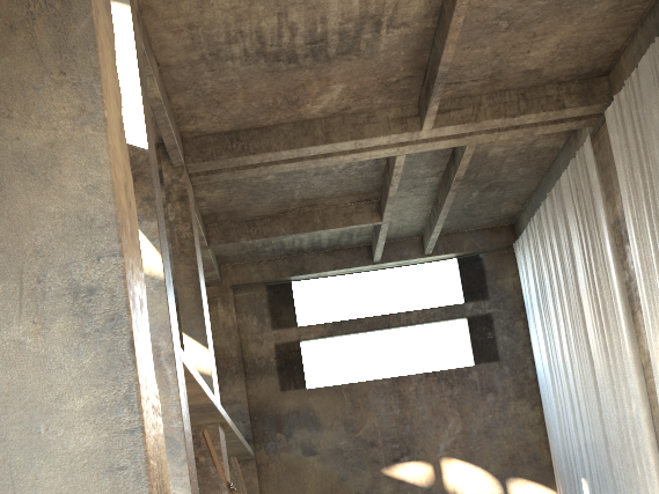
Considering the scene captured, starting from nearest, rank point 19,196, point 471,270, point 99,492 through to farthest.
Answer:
point 99,492 < point 19,196 < point 471,270

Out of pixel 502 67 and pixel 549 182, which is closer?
pixel 502 67

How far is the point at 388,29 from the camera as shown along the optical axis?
17.1 metres

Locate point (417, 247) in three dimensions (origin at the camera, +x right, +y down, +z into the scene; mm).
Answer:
(2431, 36, 28867)

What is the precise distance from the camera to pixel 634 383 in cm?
1984

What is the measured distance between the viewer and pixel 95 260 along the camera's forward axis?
178 inches

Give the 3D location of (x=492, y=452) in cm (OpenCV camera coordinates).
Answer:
(447, 561, 2761)

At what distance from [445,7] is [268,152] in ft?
15.9

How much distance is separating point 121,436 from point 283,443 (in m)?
23.7

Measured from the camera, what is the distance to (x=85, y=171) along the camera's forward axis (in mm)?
4640

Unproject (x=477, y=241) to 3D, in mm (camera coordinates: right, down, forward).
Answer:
(4093, -115, 28931)

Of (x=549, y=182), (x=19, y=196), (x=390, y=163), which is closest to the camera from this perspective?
(x=19, y=196)

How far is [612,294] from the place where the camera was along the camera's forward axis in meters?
20.7

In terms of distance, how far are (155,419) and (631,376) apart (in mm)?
16771

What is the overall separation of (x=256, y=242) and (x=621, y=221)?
10.1m

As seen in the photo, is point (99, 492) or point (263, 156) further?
point (263, 156)

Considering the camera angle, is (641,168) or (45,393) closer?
(45,393)

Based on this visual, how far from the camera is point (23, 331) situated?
4429 mm

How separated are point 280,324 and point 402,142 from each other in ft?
30.7

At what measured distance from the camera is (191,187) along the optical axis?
20.6 meters

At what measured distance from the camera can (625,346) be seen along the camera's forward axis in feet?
66.3

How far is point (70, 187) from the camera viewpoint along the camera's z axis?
15.1 ft

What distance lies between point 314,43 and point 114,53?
39.4ft
